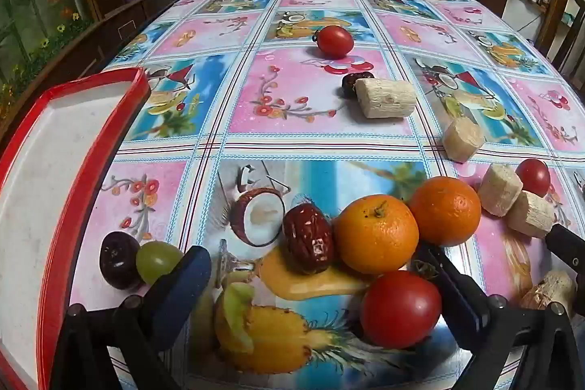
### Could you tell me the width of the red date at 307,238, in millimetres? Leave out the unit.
22

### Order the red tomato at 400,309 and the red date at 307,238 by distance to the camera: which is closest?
red tomato

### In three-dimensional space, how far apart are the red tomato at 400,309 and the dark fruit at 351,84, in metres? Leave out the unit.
0.149

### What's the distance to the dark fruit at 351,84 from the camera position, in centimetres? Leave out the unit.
17.1

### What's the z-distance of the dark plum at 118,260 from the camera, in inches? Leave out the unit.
3.5

